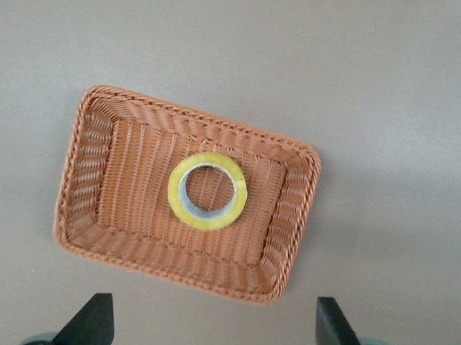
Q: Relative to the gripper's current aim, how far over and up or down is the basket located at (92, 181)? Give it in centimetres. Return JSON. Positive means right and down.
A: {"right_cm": -21.0, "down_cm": -3.6}
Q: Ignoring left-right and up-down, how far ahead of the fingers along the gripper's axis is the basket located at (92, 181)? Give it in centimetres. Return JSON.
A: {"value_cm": 36.2}
